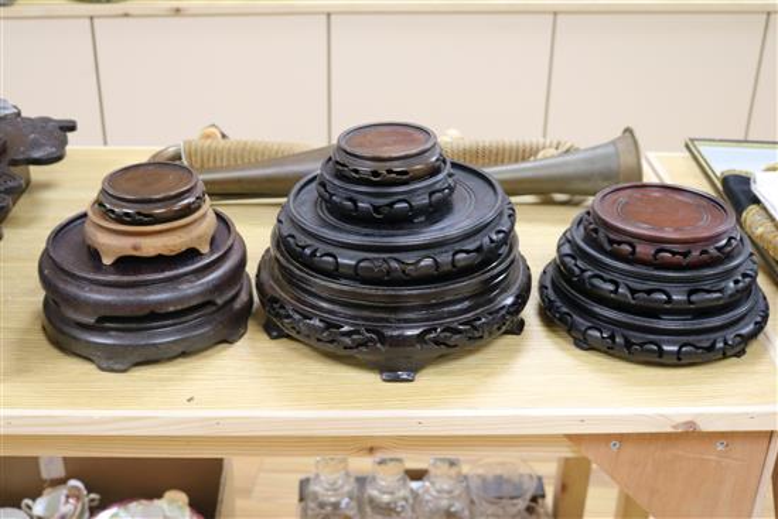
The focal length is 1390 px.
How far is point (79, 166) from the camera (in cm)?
185.7
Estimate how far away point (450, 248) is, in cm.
134.3
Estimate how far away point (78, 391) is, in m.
1.344
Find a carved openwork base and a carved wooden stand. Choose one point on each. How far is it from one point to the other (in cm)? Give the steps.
Carved openwork base: pixel (393, 318), depth: about 134.9 cm
Carved wooden stand: pixel (393, 253), depth: about 133.6 cm
Gap across the image: about 6.3 cm
Depth gap = 134.9 - 133.6 = 1.3 cm
Distance = sqrt(gap across the image^2 + depth gap^2) = sqrt(6.3^2 + 1.3^2) = 6.4 cm
